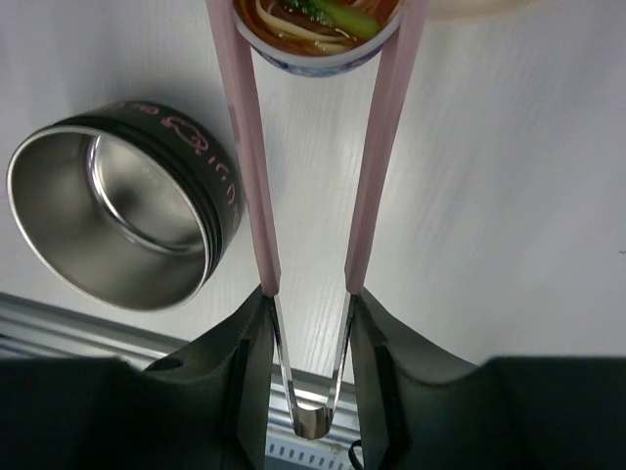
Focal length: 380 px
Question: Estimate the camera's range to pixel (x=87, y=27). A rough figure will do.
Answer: 0.22 meters

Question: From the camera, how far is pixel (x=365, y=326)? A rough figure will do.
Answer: 0.10 meters

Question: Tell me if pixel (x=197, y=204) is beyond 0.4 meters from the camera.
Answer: no

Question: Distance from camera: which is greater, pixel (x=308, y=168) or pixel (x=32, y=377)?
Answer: pixel (x=308, y=168)

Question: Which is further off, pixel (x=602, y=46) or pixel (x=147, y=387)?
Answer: pixel (x=602, y=46)

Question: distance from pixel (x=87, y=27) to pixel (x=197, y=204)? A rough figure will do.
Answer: 0.13 meters

